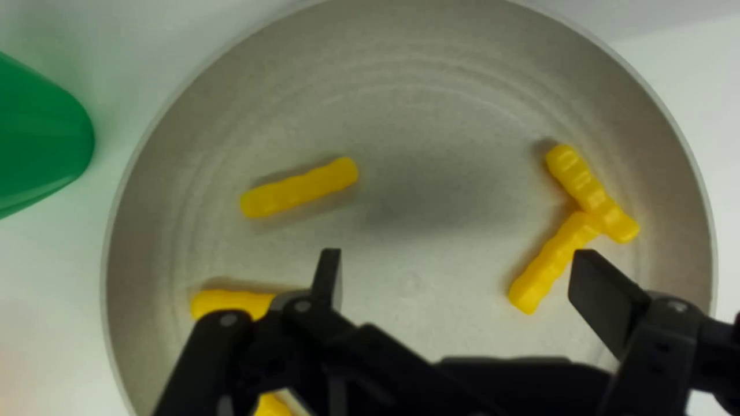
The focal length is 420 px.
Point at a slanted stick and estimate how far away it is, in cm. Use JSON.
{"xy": [552, 266], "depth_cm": 19.4}
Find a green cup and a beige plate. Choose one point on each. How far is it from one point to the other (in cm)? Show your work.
Green cup: at (40, 136), depth ~ 15.1 cm
Beige plate: at (417, 110), depth ~ 19.2 cm
Gap across the image ~ 14.0 cm
Depth gap = 19.2 - 15.1 = 4.1 cm
Total distance = sqrt(gap across the image**2 + depth gap**2) = sqrt(14.0**2 + 4.1**2) = 14.6 cm
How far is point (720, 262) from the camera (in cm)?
21.7
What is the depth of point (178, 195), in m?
0.19
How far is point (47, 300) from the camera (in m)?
0.21
